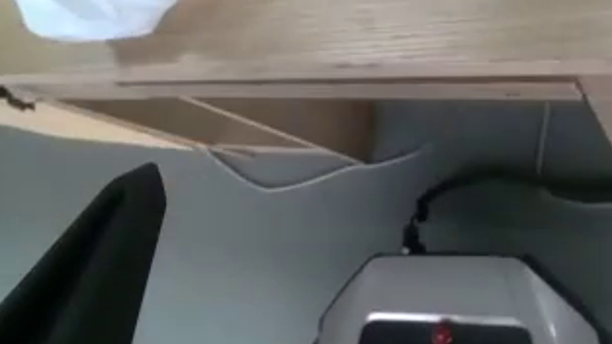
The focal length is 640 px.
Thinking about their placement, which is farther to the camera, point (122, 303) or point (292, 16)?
point (292, 16)

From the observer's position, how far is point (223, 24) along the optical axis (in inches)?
21.25

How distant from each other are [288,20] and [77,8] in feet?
0.558

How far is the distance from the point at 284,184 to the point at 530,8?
0.929m

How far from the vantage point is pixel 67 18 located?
0.545m

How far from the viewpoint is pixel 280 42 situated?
19.90 inches

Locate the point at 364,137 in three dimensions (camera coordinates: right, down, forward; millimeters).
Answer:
(115, -65, 1241)

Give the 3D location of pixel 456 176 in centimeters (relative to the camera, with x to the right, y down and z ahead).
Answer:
(26.8, 0.9, 112.1)

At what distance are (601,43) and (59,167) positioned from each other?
1.569 m

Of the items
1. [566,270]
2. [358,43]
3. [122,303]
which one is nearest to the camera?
[122,303]

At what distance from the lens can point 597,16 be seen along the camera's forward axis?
38.6 cm

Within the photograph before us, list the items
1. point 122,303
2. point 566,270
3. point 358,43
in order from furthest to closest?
1. point 566,270
2. point 358,43
3. point 122,303

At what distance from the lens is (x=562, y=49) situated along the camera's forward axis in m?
0.392

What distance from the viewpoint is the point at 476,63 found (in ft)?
1.380

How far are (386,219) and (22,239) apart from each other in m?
1.059

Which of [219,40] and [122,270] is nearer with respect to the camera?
[122,270]

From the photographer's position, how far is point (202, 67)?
0.541 meters

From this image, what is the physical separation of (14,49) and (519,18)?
50.2 centimetres

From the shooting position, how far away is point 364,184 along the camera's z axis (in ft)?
3.978

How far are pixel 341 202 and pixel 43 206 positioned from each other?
89.5 centimetres

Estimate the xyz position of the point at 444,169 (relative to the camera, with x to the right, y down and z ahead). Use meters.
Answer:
(0.249, -0.005, 1.134)

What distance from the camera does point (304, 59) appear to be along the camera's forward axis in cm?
49.1

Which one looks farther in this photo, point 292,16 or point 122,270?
point 292,16
